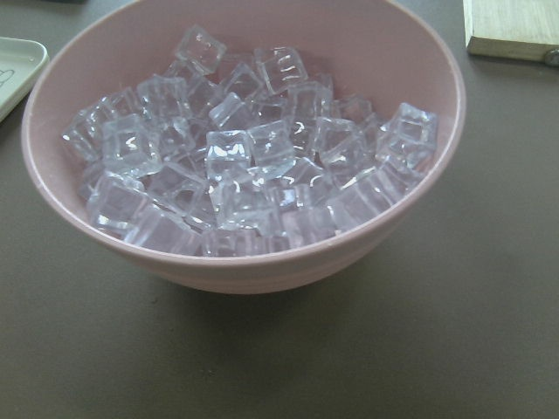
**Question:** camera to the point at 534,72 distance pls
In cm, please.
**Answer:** 32.6 cm.

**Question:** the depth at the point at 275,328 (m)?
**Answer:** 0.221 m.

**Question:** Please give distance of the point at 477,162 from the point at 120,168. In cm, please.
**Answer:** 22.8 cm.

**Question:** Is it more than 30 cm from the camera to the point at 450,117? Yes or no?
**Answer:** No.

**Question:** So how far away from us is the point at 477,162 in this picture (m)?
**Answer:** 0.278 m.

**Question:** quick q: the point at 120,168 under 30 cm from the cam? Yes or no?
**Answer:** Yes.

